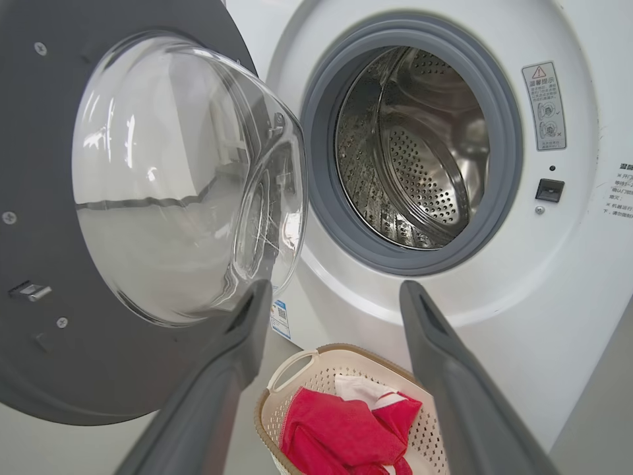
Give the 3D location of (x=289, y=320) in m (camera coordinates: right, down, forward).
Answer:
(-0.060, 0.186, 0.724)

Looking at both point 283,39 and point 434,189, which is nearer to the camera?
point 283,39

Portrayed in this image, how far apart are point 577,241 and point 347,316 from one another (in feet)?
1.22

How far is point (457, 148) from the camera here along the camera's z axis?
0.69m

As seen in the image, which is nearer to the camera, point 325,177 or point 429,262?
point 429,262

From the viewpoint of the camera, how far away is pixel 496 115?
1.082ft

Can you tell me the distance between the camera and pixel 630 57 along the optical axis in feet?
0.77

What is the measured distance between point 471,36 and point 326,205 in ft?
1.05

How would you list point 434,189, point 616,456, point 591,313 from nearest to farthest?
point 591,313, point 616,456, point 434,189

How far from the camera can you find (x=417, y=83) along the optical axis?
662 millimetres

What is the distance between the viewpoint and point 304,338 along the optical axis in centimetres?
71.0

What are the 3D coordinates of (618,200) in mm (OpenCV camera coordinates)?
(273, -33, 273)

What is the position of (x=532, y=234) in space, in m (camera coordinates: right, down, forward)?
(0.242, -0.003, 0.349)

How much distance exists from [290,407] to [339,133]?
453 millimetres

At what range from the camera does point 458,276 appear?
1.412 feet

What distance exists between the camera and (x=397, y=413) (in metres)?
0.48

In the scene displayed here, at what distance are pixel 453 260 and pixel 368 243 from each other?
0.16m

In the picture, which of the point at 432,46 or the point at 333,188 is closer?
the point at 432,46

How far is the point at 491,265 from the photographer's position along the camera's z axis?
39.4 cm

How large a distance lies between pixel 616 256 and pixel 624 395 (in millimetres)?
555

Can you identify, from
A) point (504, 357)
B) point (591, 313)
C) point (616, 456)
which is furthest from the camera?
point (616, 456)

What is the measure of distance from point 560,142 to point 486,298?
0.666ft

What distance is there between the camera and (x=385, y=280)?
1.710ft
